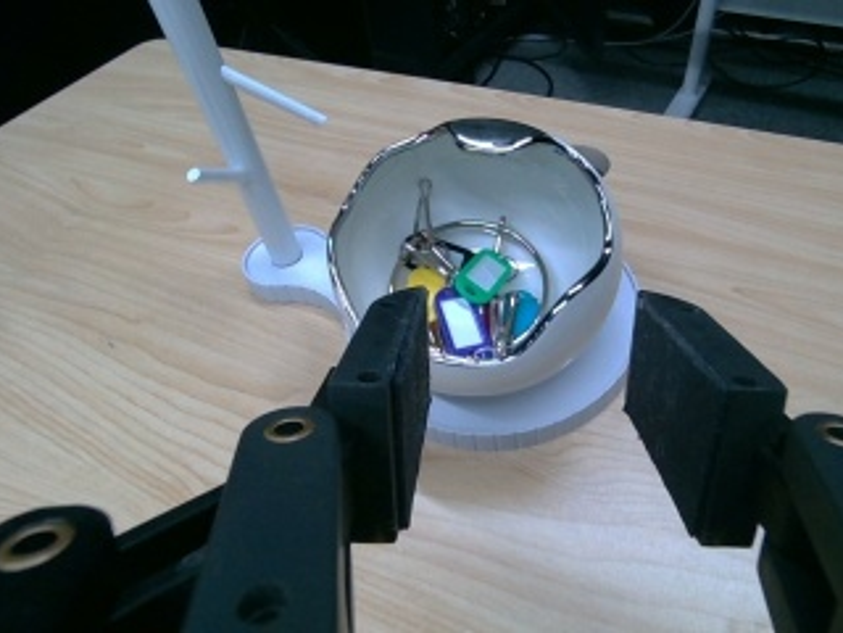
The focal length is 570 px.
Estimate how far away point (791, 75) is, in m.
1.61
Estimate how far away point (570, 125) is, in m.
0.46
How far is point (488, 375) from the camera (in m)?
0.24
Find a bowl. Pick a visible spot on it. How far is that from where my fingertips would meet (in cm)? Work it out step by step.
Where the fingertips would meet: at (529, 349), depth: about 11.2 cm
Bowl: at (475, 217), depth: about 32.8 cm
Ahead = object depth - fingertip depth = 32.8 - 11.2 = 21.6 cm
Right of the fingertips: about -1.3 cm
Down from the fingertips: about -6.3 cm
Total distance = sqrt(ahead^2 + right^2 + down^2) = sqrt(21.6^2 + (-1.3)^2 + (-6.3)^2) = 22.5 cm
